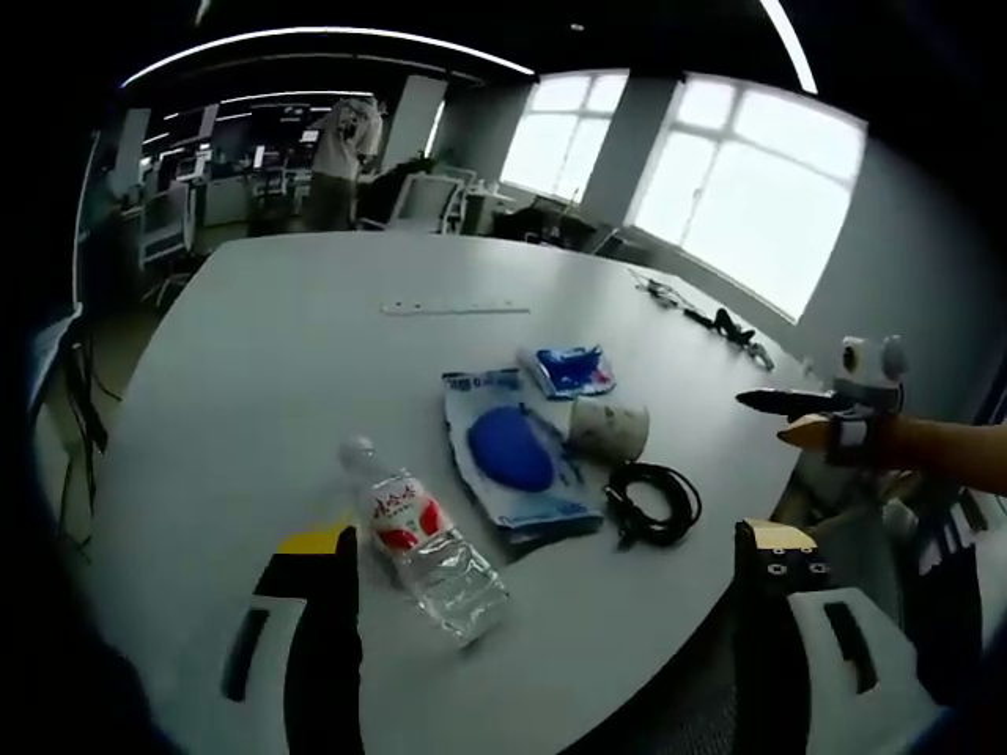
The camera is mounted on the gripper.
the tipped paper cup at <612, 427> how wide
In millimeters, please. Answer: 83
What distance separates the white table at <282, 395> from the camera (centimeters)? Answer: 28.9
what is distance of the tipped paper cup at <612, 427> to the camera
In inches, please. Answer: 13.5
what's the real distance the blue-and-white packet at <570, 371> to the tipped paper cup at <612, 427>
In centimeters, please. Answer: 15.4
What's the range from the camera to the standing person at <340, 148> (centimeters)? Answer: 164.6
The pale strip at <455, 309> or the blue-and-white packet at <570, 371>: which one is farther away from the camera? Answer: pale strip
